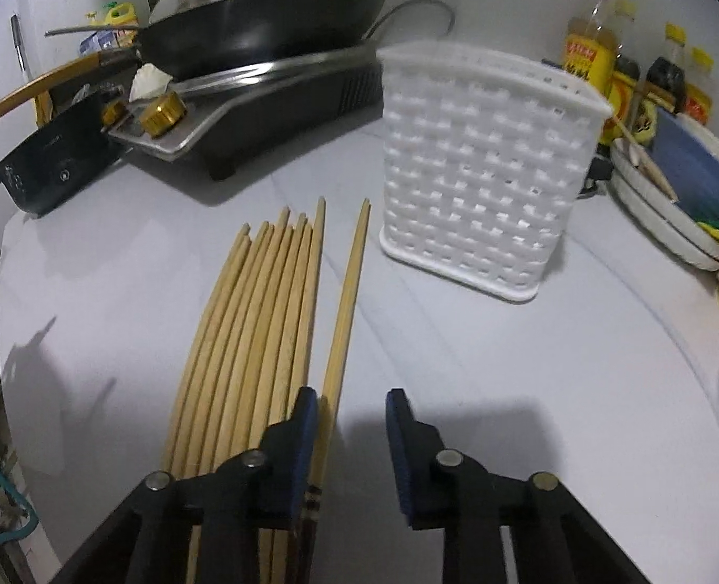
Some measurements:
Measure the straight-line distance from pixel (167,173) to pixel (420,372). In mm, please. 336 mm
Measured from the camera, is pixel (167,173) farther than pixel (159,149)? yes
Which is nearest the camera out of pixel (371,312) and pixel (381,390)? pixel (381,390)
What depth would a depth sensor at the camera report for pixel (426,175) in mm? 142 mm
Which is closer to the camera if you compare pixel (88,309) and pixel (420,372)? pixel (420,372)
